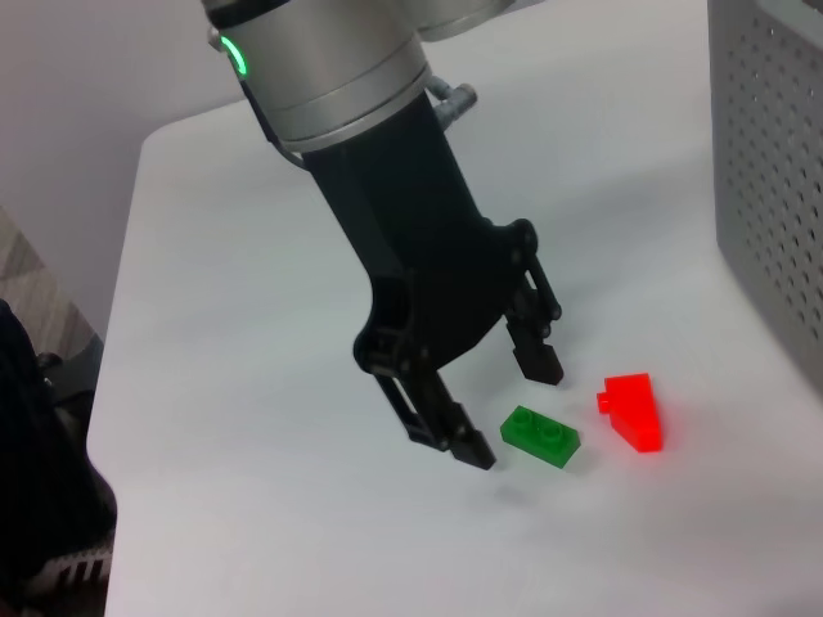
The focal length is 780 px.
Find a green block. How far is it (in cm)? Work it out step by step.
Location: (540, 436)
Endpoints: (506, 420), (573, 452)
Span in the image = √((573 - 506)² + (452 - 420)²) = 74 px
Physical span ≈ 3.2 cm
Distance = focal length · physical span / span in the image = 780 · 3.2 / 74 = 33.7 cm
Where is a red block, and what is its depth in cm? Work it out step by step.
Location: (632, 410)
Endpoints: (621, 376), (638, 451)
Span in the image = √((638 - 621)² + (451 - 376)²) = 77 px
Physical span ≈ 3.3 cm
Distance = focal length · physical span / span in the image = 780 · 3.3 / 77 = 33.4 cm
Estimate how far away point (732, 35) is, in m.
0.306
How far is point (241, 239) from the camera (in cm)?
53.6
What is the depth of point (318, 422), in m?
0.388
